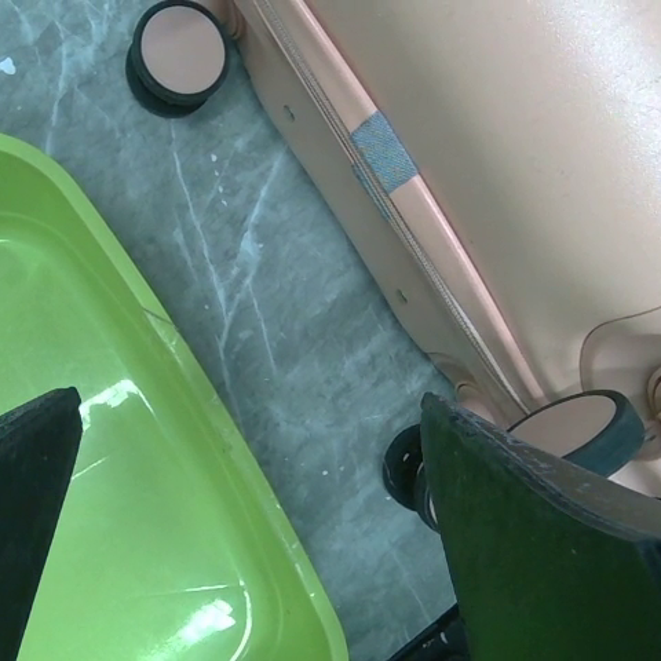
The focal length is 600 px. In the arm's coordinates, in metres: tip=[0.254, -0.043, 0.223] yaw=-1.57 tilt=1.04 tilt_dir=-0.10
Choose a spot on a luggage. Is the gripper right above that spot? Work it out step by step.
Luggage: pixel (579, 159)
Going straight down, the gripper lands at: (208, 412)
Gap right in the picture ≈ 0.106 m
Gap up in the picture ≈ 0.079 m
Picture right, in the arm's axes = (cos(yaw), sin(yaw)) = (cos(-1.57), sin(-1.57)) = (0.001, -1.000)
Picture up, in the arm's axes = (-sin(yaw), cos(yaw)) = (1.000, 0.001)
Move = gap right × picture right + gap up × picture up = 0.106 × (0.001, -1.000) + 0.079 × (1.000, 0.001) = (0.079, -0.106) m
Goal = tip + move = (0.254, -0.043) + (0.079, -0.106) = (0.333, -0.149) m
Distance to move = √(0.079² + (-0.106)²) = 0.132 m
Lined up (within 0.02 m)? 0.132 ≥ 0.02, so no
